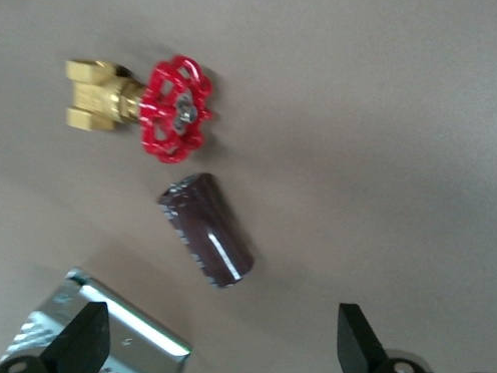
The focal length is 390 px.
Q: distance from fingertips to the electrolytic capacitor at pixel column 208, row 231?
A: 5.8 centimeters
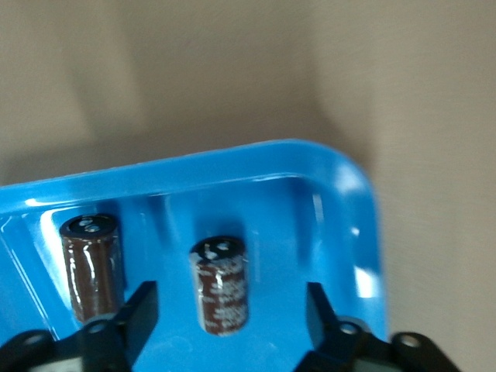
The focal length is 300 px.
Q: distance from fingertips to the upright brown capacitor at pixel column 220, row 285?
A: 1.5 centimeters
